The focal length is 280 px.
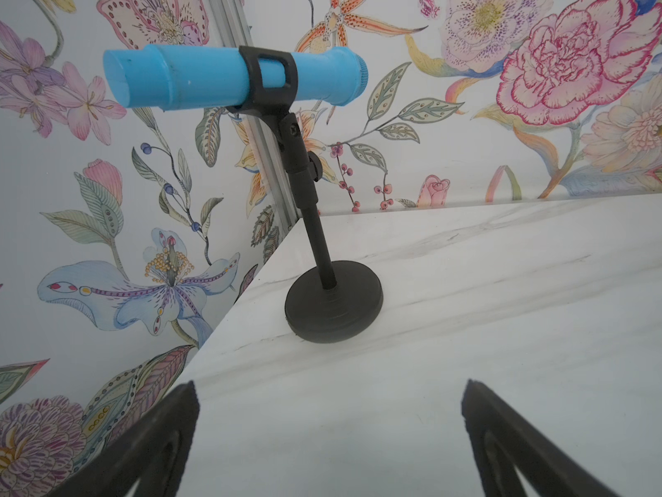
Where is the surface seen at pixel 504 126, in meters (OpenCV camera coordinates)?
(0.251, -0.165, 0.399)

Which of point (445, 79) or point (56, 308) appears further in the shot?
point (445, 79)

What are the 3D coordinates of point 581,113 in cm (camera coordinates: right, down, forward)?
(33.2, -16.7, 36.4)

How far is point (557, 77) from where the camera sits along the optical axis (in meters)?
0.35

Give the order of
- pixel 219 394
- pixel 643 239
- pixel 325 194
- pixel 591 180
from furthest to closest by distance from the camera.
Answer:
pixel 325 194, pixel 591 180, pixel 643 239, pixel 219 394

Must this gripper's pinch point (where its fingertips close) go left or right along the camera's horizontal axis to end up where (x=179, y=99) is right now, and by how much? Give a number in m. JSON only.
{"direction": "left", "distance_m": 0.085}

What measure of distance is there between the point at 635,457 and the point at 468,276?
16.9cm

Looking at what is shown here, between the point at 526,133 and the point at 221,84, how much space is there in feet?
1.37

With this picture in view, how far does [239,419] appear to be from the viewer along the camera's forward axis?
23.5cm

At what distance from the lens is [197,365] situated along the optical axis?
29.4cm

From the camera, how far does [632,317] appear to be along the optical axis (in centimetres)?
22.7

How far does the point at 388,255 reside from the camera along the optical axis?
37.3cm

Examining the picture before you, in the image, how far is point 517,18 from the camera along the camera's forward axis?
33.7 cm

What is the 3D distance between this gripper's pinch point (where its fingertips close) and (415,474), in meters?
0.13

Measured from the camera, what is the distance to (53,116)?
0.24 m

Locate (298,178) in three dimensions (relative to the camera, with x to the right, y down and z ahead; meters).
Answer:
(-0.029, -0.058, 0.248)

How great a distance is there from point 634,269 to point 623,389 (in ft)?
0.45

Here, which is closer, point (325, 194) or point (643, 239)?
point (643, 239)

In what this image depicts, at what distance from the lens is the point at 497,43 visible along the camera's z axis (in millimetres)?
354

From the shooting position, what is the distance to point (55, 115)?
244mm

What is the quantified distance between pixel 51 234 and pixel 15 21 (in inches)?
6.34

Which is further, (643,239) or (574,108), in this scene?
(574,108)

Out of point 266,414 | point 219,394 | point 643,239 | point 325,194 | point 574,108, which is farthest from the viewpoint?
point 325,194

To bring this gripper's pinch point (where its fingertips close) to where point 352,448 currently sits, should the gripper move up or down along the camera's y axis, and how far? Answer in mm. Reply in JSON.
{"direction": "down", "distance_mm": 82}

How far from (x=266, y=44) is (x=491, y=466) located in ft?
1.75

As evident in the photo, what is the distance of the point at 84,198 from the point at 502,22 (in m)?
0.51

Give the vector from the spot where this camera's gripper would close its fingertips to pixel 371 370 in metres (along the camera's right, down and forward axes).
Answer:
(0.036, 0.049, 0.148)
